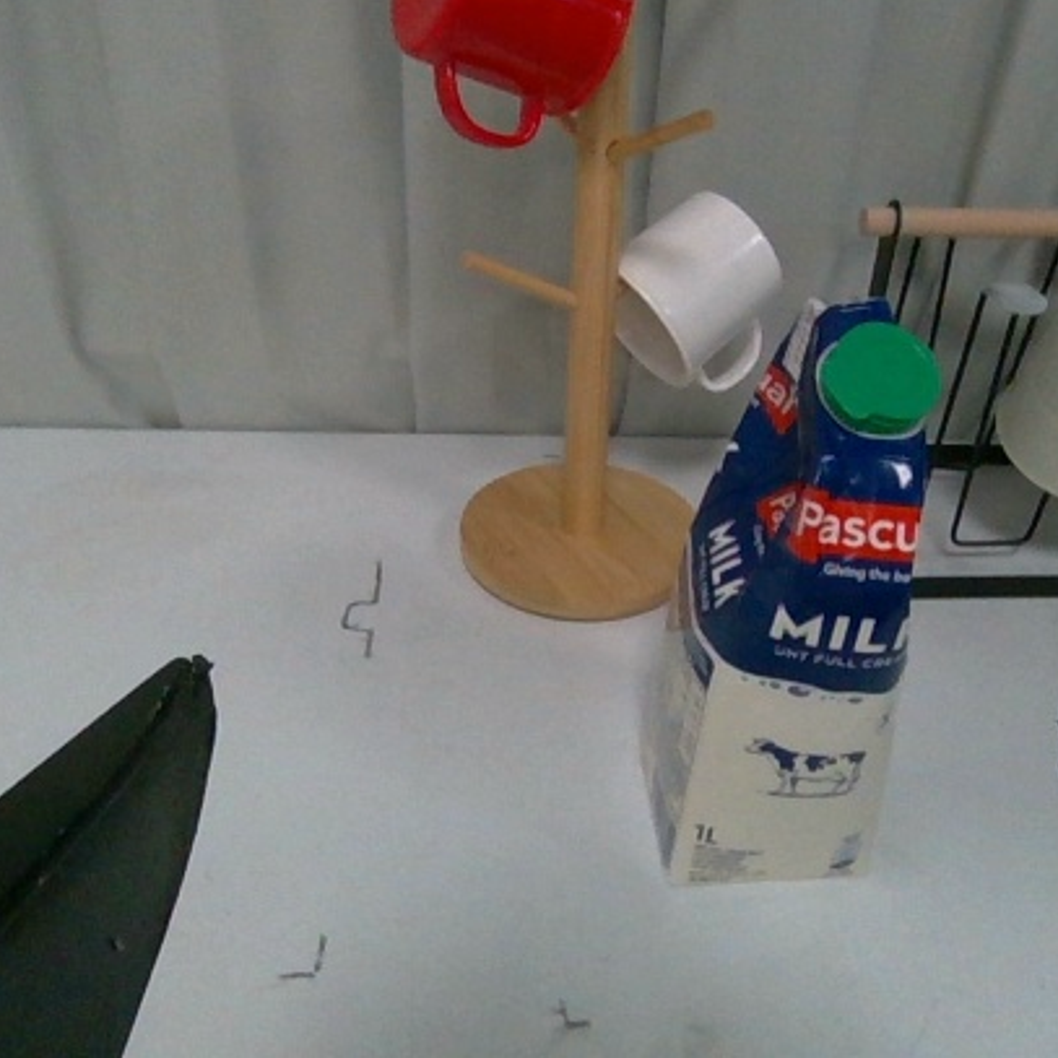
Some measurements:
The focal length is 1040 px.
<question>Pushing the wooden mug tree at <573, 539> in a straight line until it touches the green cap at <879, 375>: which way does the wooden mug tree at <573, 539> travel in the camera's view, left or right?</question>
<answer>Right.</answer>
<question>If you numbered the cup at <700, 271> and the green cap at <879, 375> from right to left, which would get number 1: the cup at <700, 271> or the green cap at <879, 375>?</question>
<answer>The green cap.</answer>
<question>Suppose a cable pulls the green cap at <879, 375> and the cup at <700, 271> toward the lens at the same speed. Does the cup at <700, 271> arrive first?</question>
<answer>No.</answer>
